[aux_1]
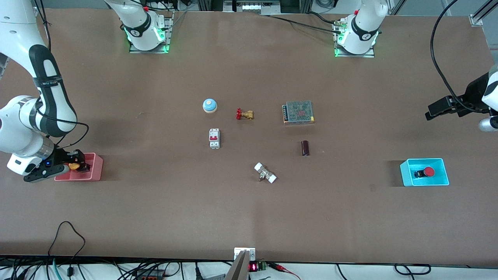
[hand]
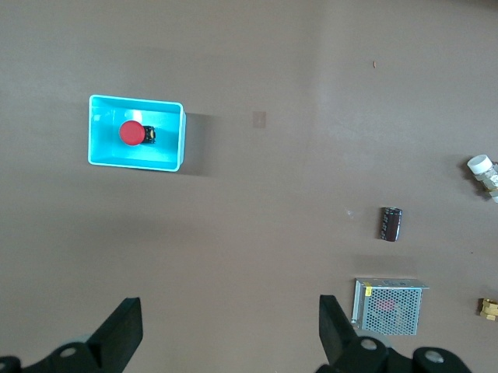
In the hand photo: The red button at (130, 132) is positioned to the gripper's left.
